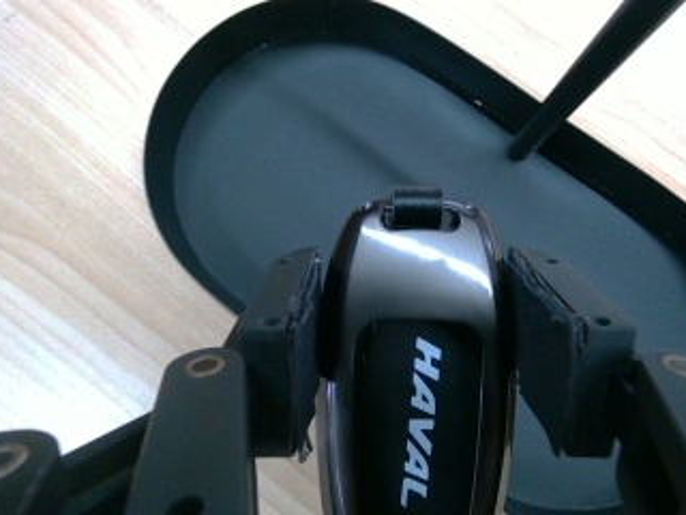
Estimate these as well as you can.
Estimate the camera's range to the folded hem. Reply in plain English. This photo doesn't show any folded hem.
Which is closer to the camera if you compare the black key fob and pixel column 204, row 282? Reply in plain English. the black key fob
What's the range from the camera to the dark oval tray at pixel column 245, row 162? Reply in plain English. The depth is 0.240 m.
